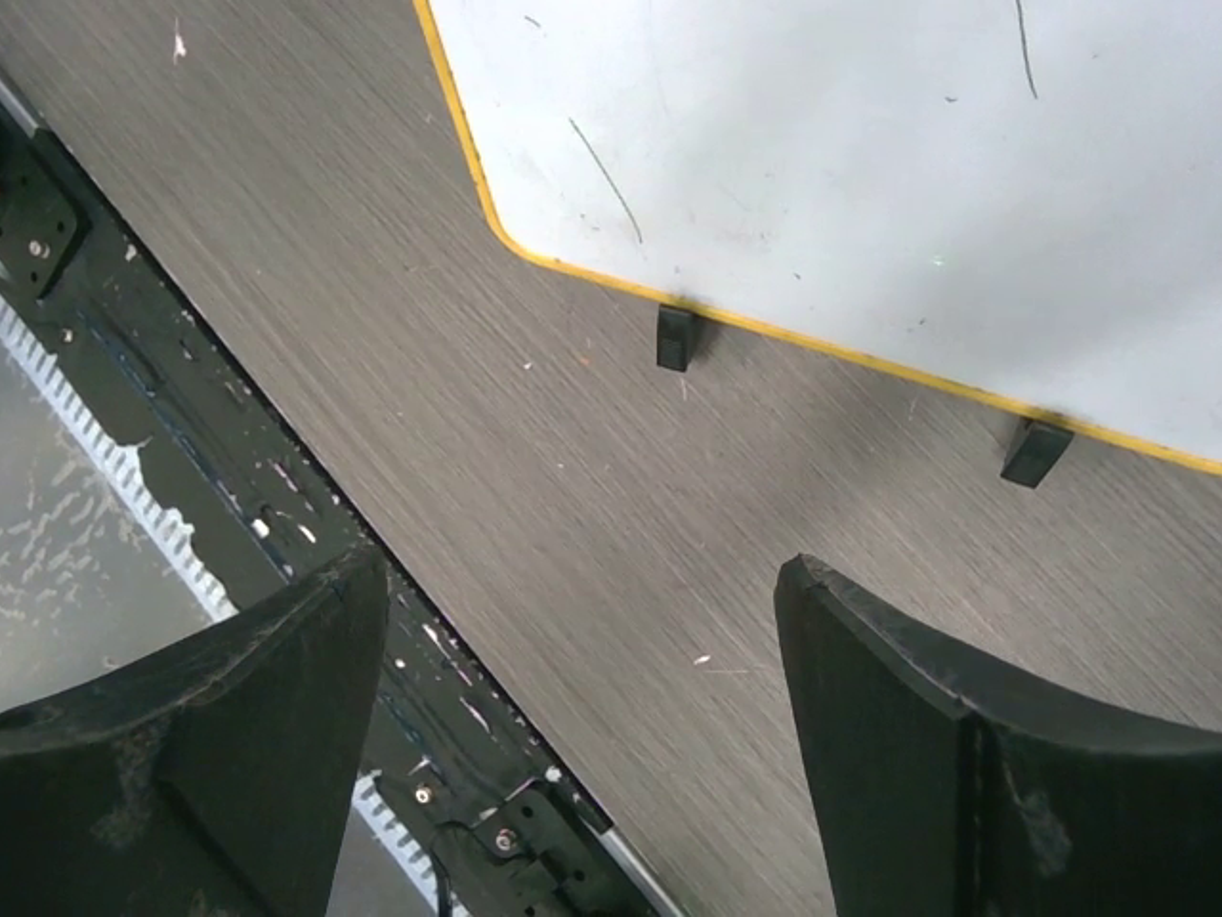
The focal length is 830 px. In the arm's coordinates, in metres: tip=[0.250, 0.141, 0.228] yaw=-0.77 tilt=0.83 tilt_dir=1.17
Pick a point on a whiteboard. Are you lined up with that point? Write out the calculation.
Whiteboard: at (1087, 230)
Going straight down, the gripper lands at: (775, 454)
Error right in the image ≈ 0.097 m
Error up in the image ≈ 0.073 m
Image right, in the arm's axes = (cos(yaw), sin(yaw)) = (cos(-0.77), sin(-0.77)) = (0.718, -0.696)
Image up, in the arm's axes = (-sin(yaw), cos(yaw)) = (0.696, 0.718)
Move = error right × image right + error up × image up = 0.097 × (0.718, -0.696) + 0.073 × (0.696, 0.718) = (0.120, -0.015) m
Goal = tip + move = (0.250, 0.141) + (0.120, -0.015) = (0.370, 0.126) m
Distance to move = √(0.120² + (-0.015)²) = 0.121 m
Lined up (within 0.02 m)? 0.121 ≥ 0.02, so no
